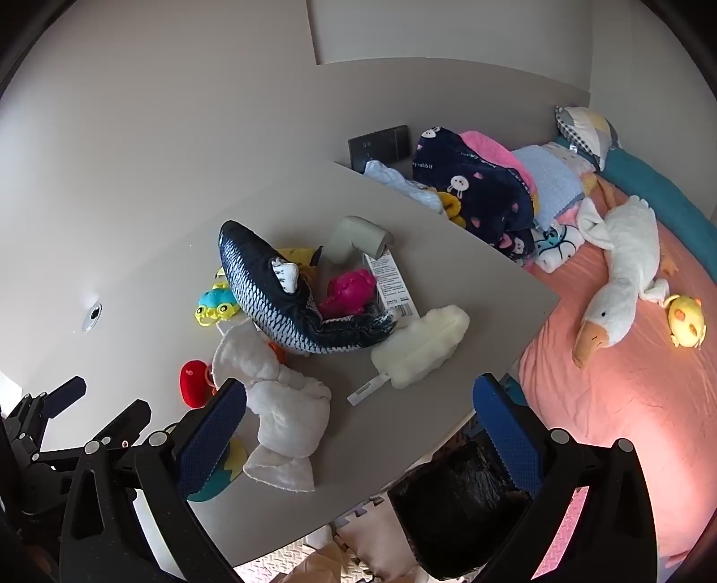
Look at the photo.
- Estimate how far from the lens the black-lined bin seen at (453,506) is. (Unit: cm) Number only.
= 63.4
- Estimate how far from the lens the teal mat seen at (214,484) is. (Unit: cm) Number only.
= 18.0
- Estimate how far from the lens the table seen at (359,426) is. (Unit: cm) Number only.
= 21.2
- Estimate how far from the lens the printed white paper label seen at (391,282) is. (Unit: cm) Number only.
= 26.8
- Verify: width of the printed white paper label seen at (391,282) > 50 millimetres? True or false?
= False.
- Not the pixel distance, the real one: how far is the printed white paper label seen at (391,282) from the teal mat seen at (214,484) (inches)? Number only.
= 10.1
